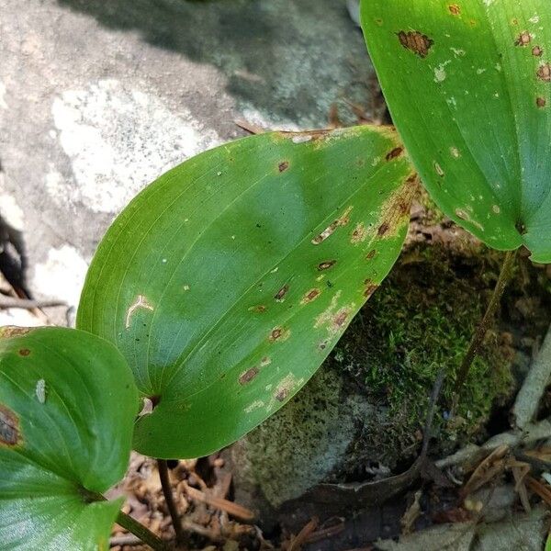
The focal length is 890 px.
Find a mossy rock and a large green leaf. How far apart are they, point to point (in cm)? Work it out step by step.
Mossy rock: pixel (387, 381), depth ≈ 22.8 cm
Large green leaf: pixel (245, 275), depth ≈ 20.3 cm
Gap in the image plane ≈ 4.5 cm
Depth gap = 22.8 - 20.3 = 2.5 cm
Total distance = √(gap in the image plane² + depth gap²) = √(4.5² + 2.5²) = 5.1 cm
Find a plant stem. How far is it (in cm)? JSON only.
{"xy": [485, 319], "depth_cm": 21.4}
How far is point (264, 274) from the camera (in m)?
0.203
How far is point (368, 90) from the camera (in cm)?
27.8
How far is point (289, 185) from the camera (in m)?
0.205
